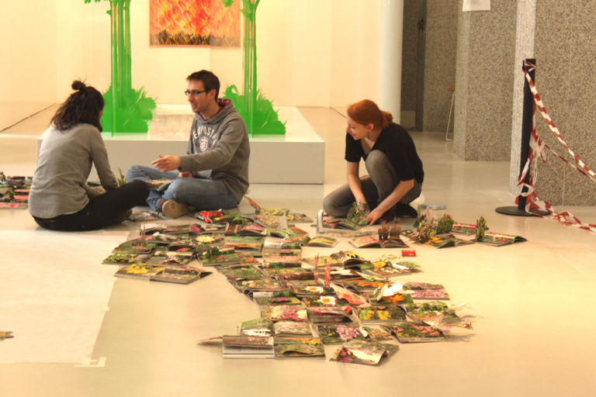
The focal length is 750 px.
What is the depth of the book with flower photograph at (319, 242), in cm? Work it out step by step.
Endpoints: (307, 240), (337, 242)
True span ≈ 19.1 cm
Apparent span = √((337 − 307)² + (242 − 240)²) = 30 px
Distance from the camera = focal length × true span ÷ apparent span = 750 × 19.1 ÷ 30 = 477.5 cm
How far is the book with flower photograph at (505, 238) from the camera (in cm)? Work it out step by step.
Endpoints: (484, 234), (527, 241)
True span ≈ 28.8 cm
Apparent span = √((527 − 484)² + (241 − 234)²) = 44 px
Distance from the camera = focal length × true span ÷ apparent span = 750 × 28.8 ÷ 44 = 490.9 cm
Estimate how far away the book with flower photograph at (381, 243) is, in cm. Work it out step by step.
Endpoints: (348, 242), (403, 241)
True span ≈ 35.3 cm
Apparent span = √((403 − 348)² + (242 − 241)²) = 55 px
Distance from the camera = focal length × true span ÷ apparent span = 750 × 35.3 ÷ 55 = 481.4 cm
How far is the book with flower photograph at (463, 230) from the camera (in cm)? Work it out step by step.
Endpoints: (452, 228), (475, 230)
True span ≈ 16.3 cm
Apparent span = √((475 − 452)² + (230 − 228)²) = 23 px
Distance from the camera = focal length × true span ÷ apparent span = 750 × 16.3 ÷ 23 = 531.5 cm
